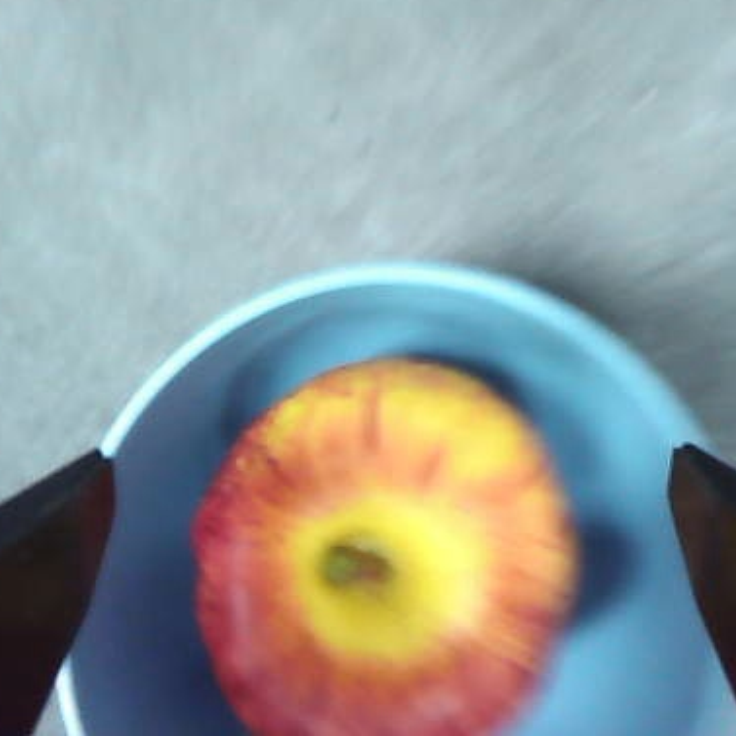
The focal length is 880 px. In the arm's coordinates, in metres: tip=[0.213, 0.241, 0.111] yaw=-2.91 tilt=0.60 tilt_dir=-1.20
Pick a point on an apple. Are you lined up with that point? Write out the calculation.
Apple: pixel (383, 535)
Where the gripper would land if it went straight down: (412, 474)
Offset right in the image ≈ -0.004 m
Offset up in the image ≈ -0.010 m
Image right, in the arm's axes = (cos(yaw), sin(yaw)) = (cos(-2.91), sin(-2.91)) = (-0.973, -0.230)
Image up, in the arm's axes = (-sin(yaw), cos(yaw)) = (0.230, -0.973)
Move = offset right × image right + offset up × image up = -0.004 × (-0.973, -0.230) + (-0.010) × (0.230, -0.973) = (0.002, 0.011) m
Target = tip + move = (0.213, 0.241) + (0.002, 0.011) = (0.215, 0.252) m
Length of the move = √(0.002² + 0.011²) = 0.011 m
Lined up (within 0.02 m)? 0.011 < 0.02, so yes
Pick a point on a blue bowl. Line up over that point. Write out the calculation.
Blue bowl: pixel (635, 668)
Where the gripper would land if it went straight down: (412, 474)
Offset right in the image ≈ 0.043 m
Offset up in the image ≈ -0.037 m
Image right, in the arm's axes = (cos(yaw), sin(yaw)) = (cos(-2.91), sin(-2.91)) = (-0.973, -0.230)
Image up, in the arm's axes = (-sin(yaw), cos(yaw)) = (0.230, -0.973)
Move = offset right × image right + offset up × image up = 0.043 × (-0.973, -0.230) + (-0.037) × (0.230, -0.973) = (-0.050, 0.026) m
Target = tip + move = (0.213, 0.241) + (-0.050, 0.026) = (0.163, 0.267) m
Length of the move = √((-0.050)² + 0.026²) = 0.056 m
Lined up to begin with (within 0.02 m)? 0.056 ≥ 0.02, so no
